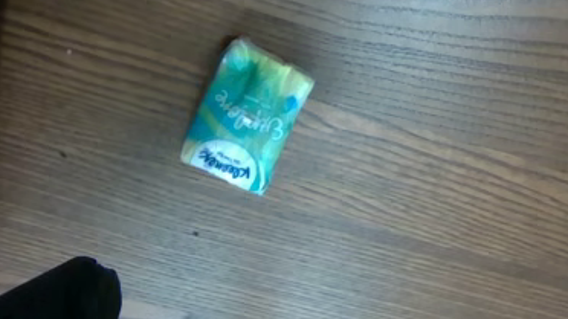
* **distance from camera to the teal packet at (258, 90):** 26.3 cm
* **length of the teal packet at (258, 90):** 7.2 cm
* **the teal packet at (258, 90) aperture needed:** 4.8 cm
